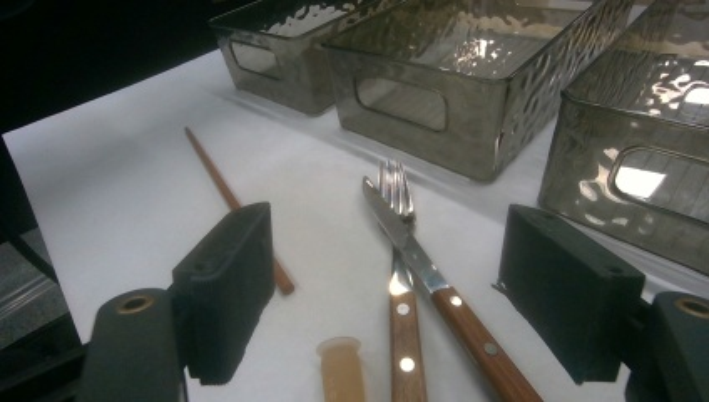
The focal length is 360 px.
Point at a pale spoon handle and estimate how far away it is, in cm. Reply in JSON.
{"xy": [340, 369], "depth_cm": 15.9}
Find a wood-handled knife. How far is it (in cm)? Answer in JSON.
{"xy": [455, 309], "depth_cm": 17.4}
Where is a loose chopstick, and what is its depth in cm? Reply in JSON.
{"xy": [229, 196], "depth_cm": 28.1}
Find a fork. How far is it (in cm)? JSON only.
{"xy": [398, 190], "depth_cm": 26.0}
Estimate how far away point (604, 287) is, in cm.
6.7
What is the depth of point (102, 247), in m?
0.264
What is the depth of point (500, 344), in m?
0.172
